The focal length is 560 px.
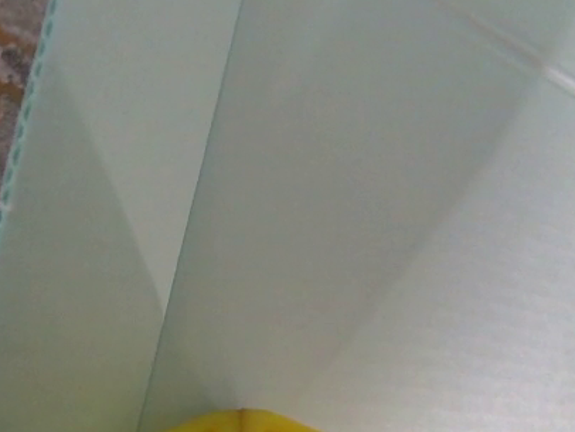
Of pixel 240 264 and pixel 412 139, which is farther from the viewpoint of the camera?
pixel 412 139

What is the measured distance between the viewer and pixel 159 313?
0.277 ft

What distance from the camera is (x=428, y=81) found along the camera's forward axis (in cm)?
11.4

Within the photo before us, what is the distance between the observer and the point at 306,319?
101 mm

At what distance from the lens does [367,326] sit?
0.109 meters

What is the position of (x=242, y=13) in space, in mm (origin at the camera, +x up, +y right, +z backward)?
(32, -7, -90)

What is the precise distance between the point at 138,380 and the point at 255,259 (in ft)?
0.090

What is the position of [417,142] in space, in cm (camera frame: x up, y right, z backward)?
(1.5, 2.5, -11.4)

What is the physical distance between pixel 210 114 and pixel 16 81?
0.029m

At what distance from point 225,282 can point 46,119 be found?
0.038 meters

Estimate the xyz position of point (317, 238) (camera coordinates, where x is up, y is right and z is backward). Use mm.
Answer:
(-4, 5, -101)

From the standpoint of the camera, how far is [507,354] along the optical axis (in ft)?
0.442

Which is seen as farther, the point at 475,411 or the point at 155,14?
the point at 475,411

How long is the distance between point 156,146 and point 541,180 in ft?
0.315

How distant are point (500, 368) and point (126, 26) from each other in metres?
0.111

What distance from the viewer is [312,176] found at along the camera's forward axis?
0.327 feet

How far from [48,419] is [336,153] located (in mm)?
65

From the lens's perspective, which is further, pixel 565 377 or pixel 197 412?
pixel 565 377

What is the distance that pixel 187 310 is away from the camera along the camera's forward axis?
0.286 feet

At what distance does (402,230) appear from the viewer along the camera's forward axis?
113mm

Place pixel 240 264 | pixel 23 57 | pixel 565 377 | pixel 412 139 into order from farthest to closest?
1. pixel 565 377
2. pixel 412 139
3. pixel 240 264
4. pixel 23 57

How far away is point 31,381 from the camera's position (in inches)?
2.91

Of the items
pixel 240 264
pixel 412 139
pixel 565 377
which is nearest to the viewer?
pixel 240 264
